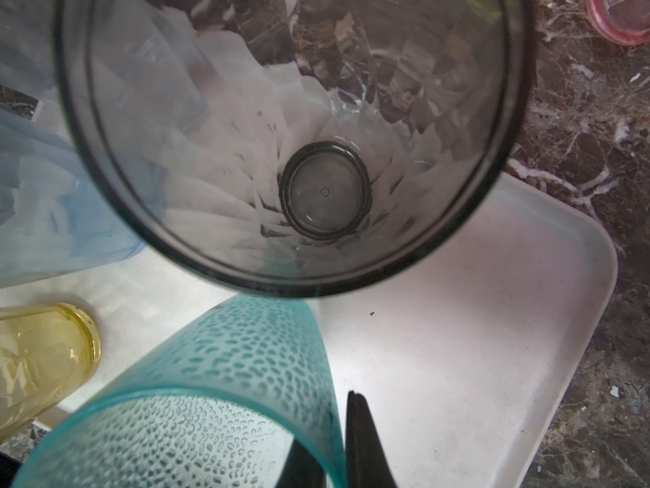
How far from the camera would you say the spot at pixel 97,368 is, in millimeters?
194 mm
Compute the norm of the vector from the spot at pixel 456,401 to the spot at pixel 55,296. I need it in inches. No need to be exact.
11 in
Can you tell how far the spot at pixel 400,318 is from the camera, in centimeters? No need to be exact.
18 cm
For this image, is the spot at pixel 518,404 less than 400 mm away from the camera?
yes
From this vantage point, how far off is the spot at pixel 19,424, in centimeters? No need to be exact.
15 cm
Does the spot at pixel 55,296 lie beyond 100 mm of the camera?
yes
